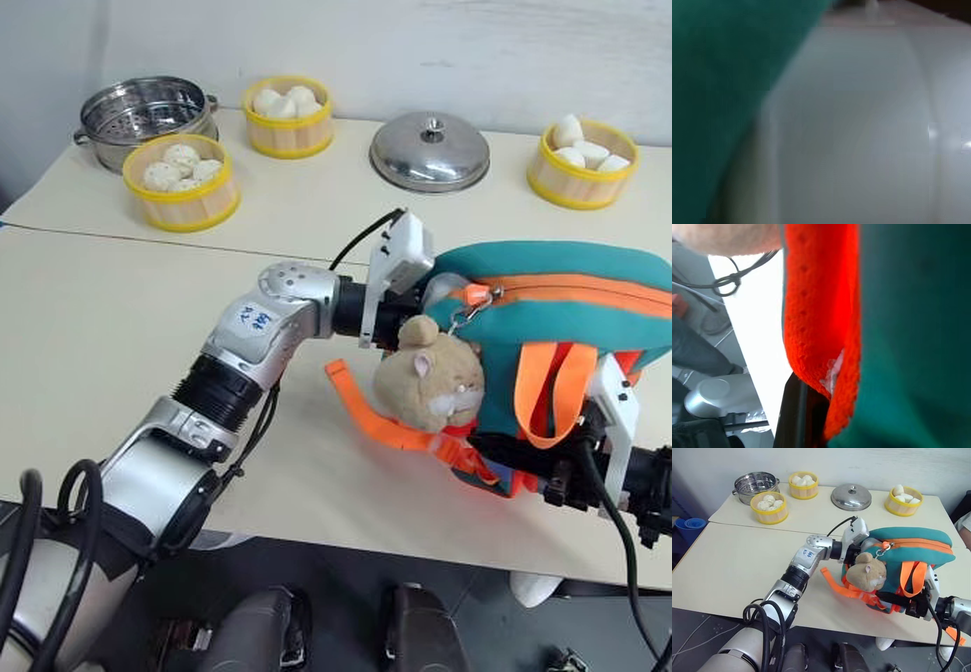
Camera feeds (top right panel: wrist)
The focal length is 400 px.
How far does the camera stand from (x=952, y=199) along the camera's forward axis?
0.199 feet

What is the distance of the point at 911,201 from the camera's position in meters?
0.062

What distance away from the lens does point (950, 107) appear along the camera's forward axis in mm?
65

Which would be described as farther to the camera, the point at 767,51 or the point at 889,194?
the point at 767,51

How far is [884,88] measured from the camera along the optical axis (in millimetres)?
116

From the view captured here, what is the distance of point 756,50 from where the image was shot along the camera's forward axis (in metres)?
0.094

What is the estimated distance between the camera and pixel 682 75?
47mm

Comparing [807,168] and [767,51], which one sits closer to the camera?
[807,168]

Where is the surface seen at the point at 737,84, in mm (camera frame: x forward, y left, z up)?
(89, 19, 6)

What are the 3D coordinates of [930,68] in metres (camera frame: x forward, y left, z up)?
(0.068, -0.018, 0.007)

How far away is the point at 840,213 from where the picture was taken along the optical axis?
0.062m

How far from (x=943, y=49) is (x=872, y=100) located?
0.154 feet

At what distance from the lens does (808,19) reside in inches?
2.58

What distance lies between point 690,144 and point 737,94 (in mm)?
15

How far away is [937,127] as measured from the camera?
7.5 centimetres

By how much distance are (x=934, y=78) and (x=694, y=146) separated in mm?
40

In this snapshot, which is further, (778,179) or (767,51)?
(767,51)

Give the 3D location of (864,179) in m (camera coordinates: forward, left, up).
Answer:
(0.064, -0.007, -0.011)

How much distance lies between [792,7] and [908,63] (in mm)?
23

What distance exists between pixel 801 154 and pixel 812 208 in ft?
0.159
